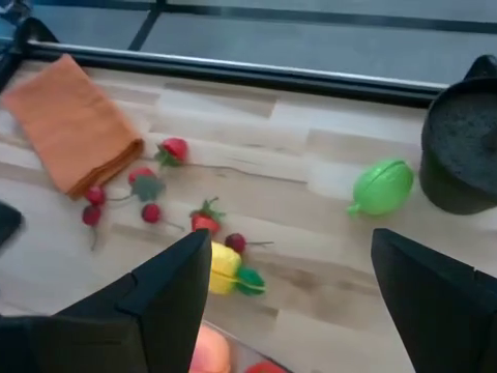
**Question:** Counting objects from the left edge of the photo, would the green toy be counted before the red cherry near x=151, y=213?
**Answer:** no

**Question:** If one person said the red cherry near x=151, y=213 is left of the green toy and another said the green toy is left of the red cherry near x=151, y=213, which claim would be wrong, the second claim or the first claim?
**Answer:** the second claim

